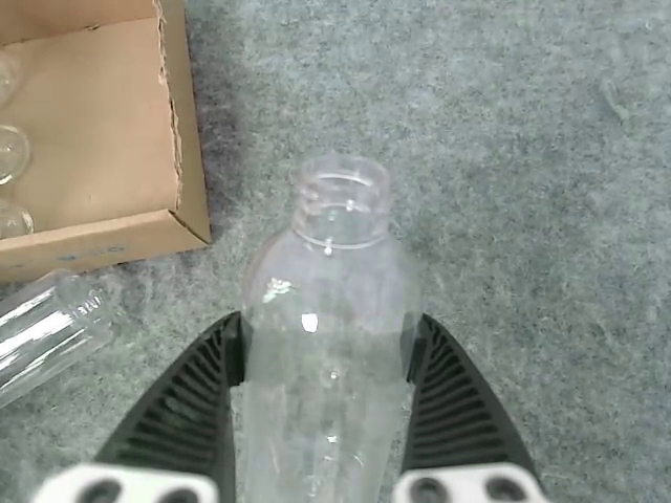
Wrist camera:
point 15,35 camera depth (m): 0.270
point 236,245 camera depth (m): 0.244
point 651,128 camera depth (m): 0.238
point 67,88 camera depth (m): 0.268
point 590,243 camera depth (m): 0.229
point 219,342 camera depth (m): 0.119
